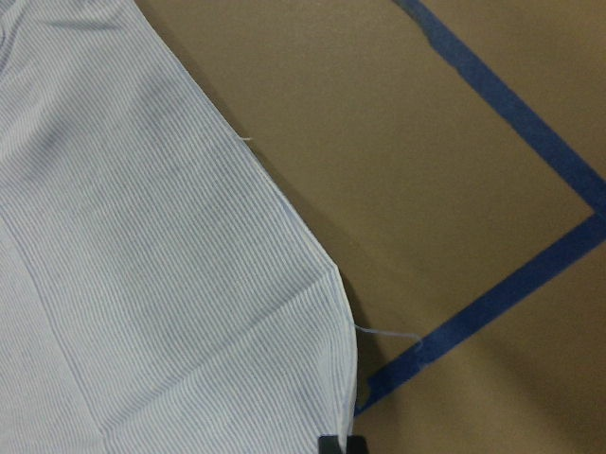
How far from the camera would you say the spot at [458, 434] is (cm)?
17.4
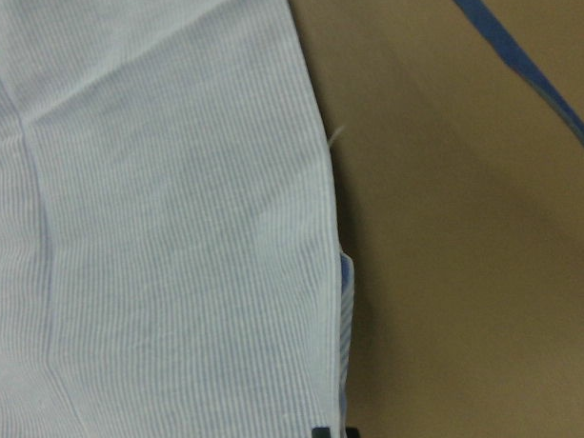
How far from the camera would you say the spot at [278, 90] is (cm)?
22.3
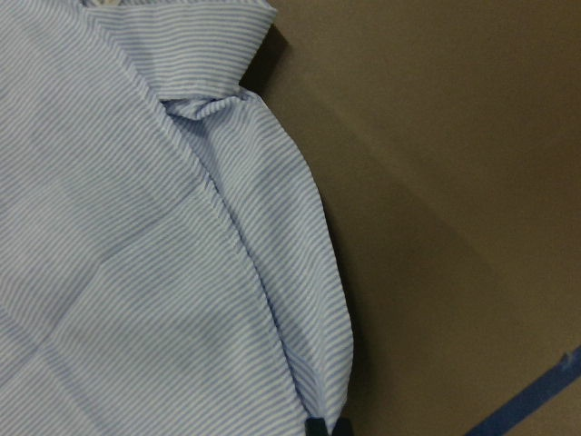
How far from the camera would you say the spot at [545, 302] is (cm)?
18.2
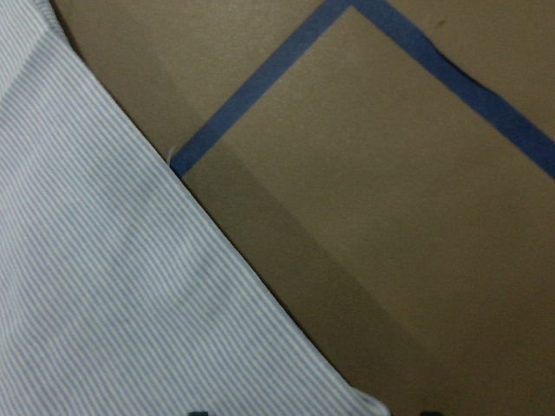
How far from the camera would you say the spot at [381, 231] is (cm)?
15.5
